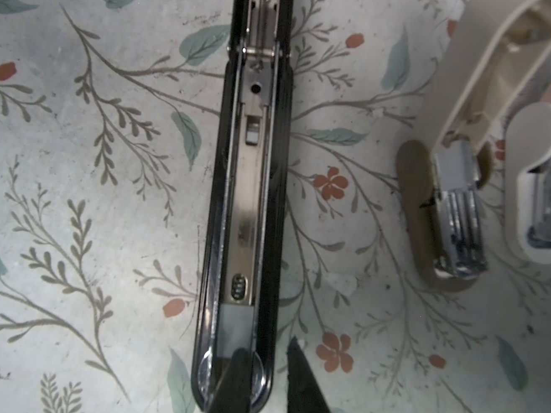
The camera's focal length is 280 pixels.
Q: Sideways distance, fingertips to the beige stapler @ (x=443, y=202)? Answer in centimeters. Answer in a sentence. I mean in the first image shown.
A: The TCP must translate sideways to align with the beige stapler @ (x=443, y=202), by 7.3 cm to the right.
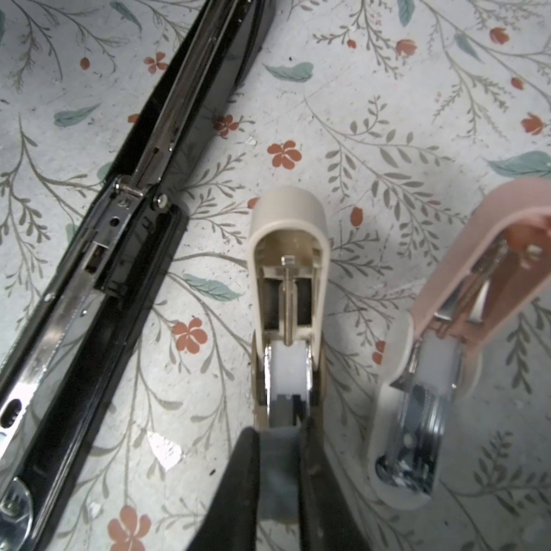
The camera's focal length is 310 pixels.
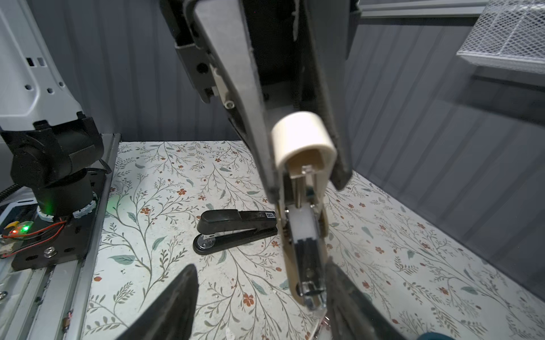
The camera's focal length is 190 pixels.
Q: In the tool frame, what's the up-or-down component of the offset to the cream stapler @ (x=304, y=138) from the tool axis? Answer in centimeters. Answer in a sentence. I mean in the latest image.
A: In tool coordinates, the vertical delta from the gripper's pointing axis to the cream stapler @ (x=304, y=138) is 6.7 cm up.
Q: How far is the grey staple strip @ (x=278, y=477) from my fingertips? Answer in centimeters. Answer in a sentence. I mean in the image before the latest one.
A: From the fingertips, the distance to the grey staple strip @ (x=278, y=477) comes to 1.4 cm.
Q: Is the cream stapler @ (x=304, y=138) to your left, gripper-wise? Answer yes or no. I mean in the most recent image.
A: no
